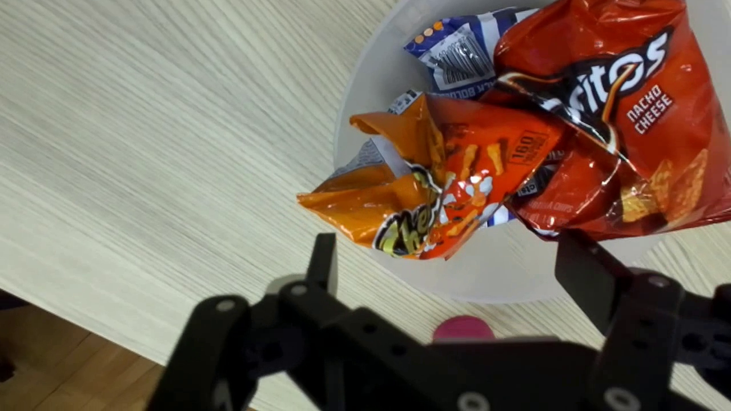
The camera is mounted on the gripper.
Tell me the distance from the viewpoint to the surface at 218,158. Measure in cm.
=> The distance between the lens and the surface at 218,158 is 30.2 cm.
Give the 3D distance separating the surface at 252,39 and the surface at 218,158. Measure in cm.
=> In the real scene, the surface at 252,39 and the surface at 218,158 are separated by 8.8 cm, point to point.
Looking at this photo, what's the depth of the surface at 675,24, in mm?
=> Relative to the camera, the surface at 675,24 sits at a depth of 171 mm.
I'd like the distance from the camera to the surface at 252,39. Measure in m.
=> Relative to the camera, the surface at 252,39 sits at a depth of 0.265 m.
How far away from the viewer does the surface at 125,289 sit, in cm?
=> Along the camera's viewing axis, the surface at 125,289 is 35.5 cm out.
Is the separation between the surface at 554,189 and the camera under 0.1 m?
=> nope
